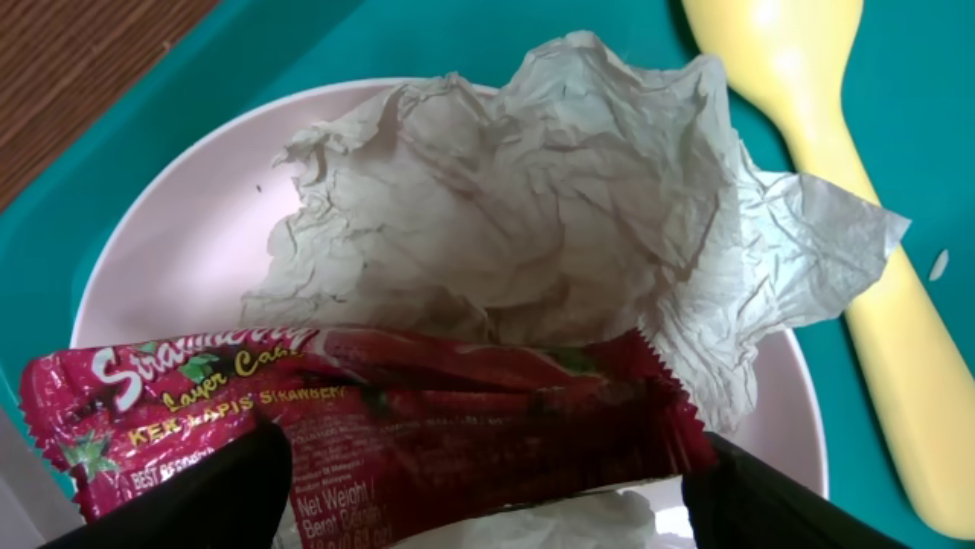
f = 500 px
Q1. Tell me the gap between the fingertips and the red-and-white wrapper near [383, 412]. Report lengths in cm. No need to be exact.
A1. Roughly 2 cm.

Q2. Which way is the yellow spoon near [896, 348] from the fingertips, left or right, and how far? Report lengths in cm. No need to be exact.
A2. 9 cm to the right.

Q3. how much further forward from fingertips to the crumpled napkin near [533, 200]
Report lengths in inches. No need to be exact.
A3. Around 1 in forward.

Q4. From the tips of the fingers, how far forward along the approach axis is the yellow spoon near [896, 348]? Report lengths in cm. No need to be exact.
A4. 2 cm.

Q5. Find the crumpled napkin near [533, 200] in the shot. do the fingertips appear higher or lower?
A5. The fingertips are lower in the shot.

